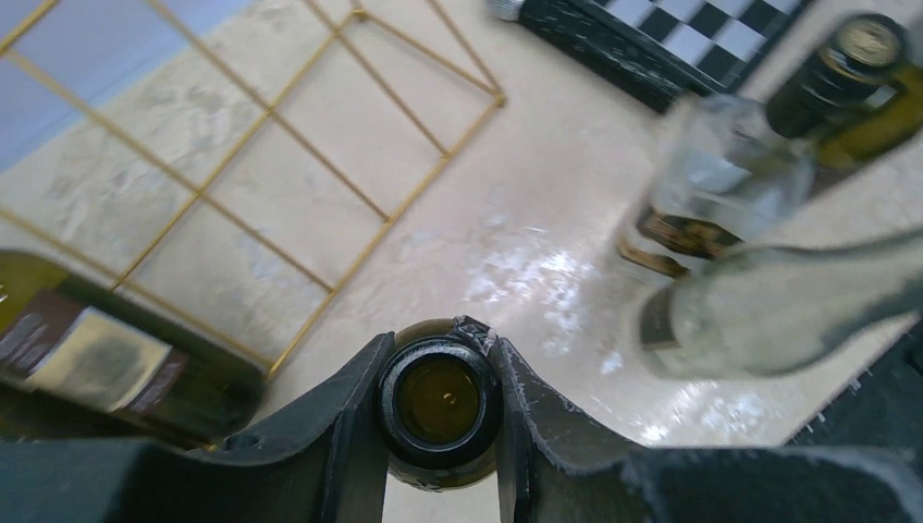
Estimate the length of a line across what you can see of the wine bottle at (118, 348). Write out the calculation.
Actual size ≈ 8.3 cm
Opposite edges: (86, 412), (140, 306)
Apparent size = √((140 - 86)² + (412 - 306)²) = 119 px
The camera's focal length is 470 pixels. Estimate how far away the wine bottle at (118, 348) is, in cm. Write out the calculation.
Distance = focal length × actual size / apparent size = 470 × 8.3 / 119 = 32.8 cm
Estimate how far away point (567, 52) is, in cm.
47.7
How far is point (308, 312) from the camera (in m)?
0.447
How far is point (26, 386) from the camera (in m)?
0.315
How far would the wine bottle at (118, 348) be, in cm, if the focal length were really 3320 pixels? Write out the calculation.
Distance = focal length × actual size / apparent size = 3320 × 8.3 / 119 = 231.6 cm
